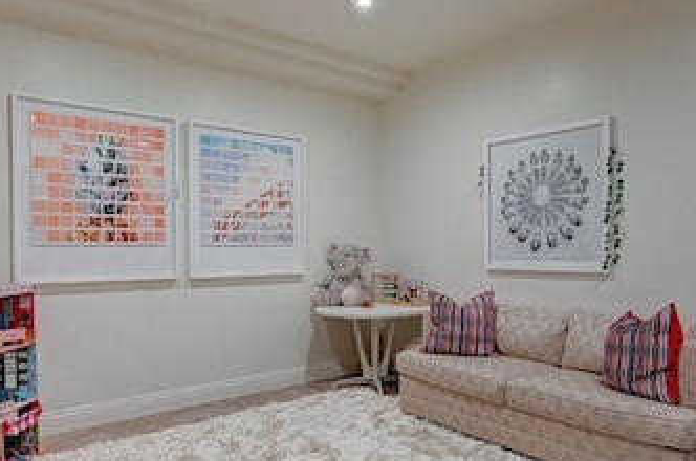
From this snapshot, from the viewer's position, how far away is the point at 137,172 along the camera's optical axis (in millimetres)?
3871

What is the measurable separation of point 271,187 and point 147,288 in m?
1.19

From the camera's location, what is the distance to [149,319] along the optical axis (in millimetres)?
3878

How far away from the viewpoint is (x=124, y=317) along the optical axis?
12.4ft

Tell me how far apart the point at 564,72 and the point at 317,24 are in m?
1.67

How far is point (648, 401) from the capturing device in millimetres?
2385

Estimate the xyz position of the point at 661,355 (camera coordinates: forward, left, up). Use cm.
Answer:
(242, -145, -58)

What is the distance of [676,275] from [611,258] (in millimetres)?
388

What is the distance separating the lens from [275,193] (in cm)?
447

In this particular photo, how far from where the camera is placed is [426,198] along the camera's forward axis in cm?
463

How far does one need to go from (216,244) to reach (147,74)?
124cm

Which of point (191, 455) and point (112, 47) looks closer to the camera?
point (191, 455)

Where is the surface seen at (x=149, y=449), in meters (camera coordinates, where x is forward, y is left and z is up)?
(3.03, 1.05, -1.19)

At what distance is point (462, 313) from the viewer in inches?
139

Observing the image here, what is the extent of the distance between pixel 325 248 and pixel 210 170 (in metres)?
1.16

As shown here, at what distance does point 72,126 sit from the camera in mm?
3654

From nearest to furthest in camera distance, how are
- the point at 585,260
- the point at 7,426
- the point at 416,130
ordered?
the point at 7,426
the point at 585,260
the point at 416,130

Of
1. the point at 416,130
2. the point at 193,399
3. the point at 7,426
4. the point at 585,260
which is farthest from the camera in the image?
the point at 416,130

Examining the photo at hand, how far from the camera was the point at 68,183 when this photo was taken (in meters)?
3.62

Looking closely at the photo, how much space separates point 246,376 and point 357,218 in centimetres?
164

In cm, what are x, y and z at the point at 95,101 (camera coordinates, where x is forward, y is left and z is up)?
(376, 159, 81)

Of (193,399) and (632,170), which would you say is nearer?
(632,170)

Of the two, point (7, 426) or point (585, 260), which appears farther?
point (585, 260)
